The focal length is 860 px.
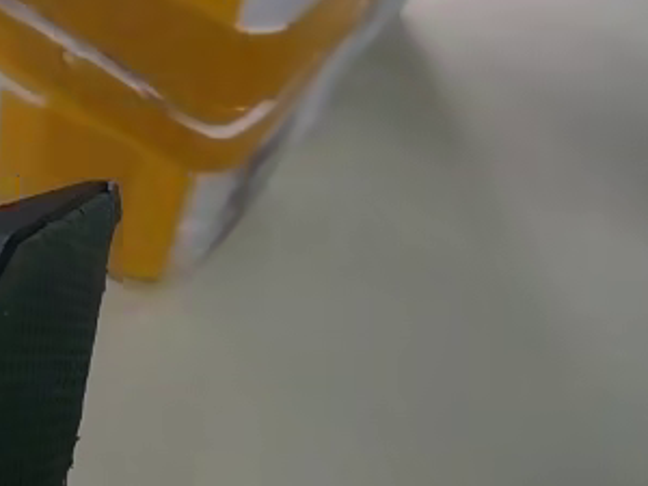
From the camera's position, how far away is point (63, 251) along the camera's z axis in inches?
3.36

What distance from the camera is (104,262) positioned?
10.1 centimetres

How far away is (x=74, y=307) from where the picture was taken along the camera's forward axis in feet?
0.29

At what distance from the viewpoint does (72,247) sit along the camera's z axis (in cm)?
8.8

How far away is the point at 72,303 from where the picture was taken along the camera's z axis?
88 millimetres

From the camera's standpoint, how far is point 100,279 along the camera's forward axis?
0.10 m

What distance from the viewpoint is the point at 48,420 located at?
8.1cm
